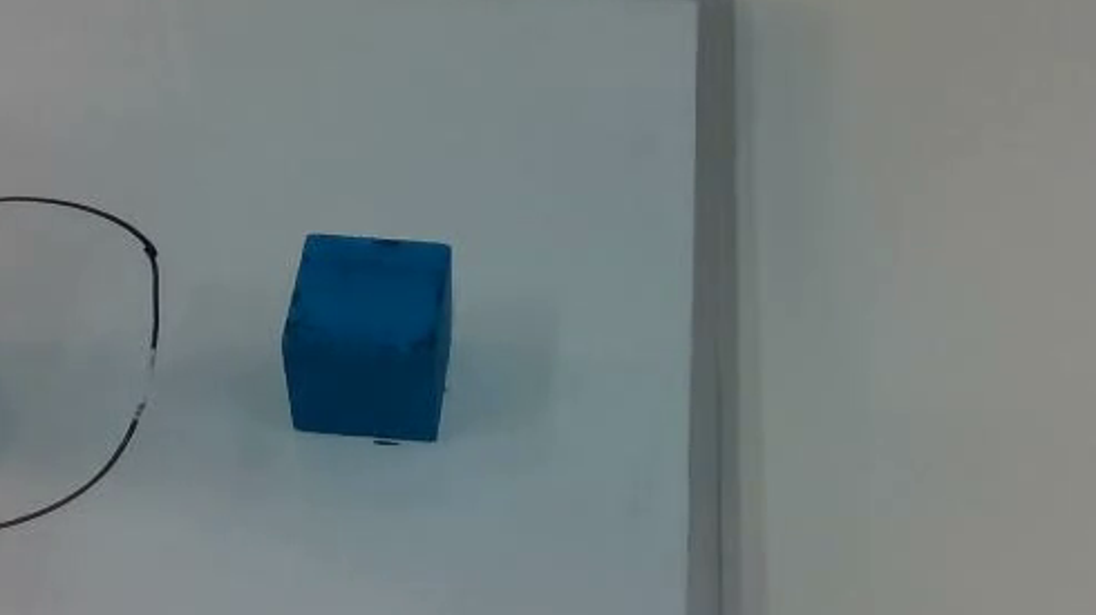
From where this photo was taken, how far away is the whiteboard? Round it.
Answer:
Approx. 57 cm.
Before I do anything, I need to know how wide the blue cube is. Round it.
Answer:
Approx. 5 cm.
